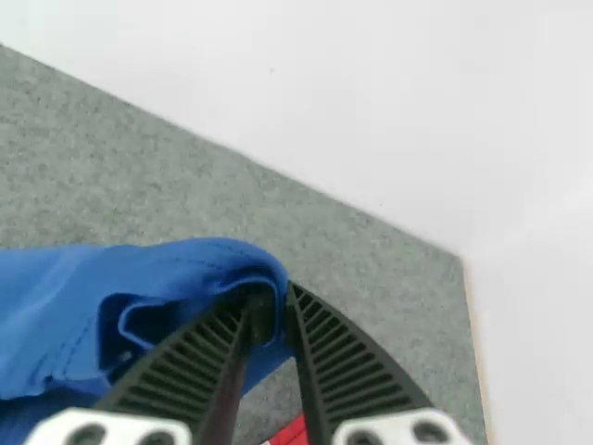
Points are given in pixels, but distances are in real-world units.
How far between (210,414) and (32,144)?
0.423 m

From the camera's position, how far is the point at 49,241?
37.2 centimetres

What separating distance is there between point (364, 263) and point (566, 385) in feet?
0.879

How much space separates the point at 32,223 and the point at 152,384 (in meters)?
0.356

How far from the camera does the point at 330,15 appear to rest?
391 mm

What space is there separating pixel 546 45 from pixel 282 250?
1.119 ft

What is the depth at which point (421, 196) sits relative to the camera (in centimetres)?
57.8

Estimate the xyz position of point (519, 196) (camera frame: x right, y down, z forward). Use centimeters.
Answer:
(28.6, -3.6, 56.0)

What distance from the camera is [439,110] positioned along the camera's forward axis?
1.520 ft

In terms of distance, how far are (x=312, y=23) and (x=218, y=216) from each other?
0.737 ft

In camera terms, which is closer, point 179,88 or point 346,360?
point 346,360

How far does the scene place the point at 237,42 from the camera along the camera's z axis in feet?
1.381

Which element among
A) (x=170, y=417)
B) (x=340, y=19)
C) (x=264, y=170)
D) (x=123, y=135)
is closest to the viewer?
(x=170, y=417)

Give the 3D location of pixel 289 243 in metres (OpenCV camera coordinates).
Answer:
(-0.020, 0.025, 0.511)

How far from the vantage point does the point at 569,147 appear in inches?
19.17

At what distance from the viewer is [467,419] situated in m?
0.518

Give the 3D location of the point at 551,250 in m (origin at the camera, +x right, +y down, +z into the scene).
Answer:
(0.325, 0.037, 0.554)

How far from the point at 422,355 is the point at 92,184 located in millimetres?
433

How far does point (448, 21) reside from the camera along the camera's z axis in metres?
0.386

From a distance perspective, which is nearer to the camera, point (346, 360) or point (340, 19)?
point (346, 360)

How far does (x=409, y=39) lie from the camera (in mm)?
402

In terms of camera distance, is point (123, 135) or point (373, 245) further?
point (373, 245)

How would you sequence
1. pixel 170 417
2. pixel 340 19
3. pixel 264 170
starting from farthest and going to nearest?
pixel 264 170
pixel 340 19
pixel 170 417
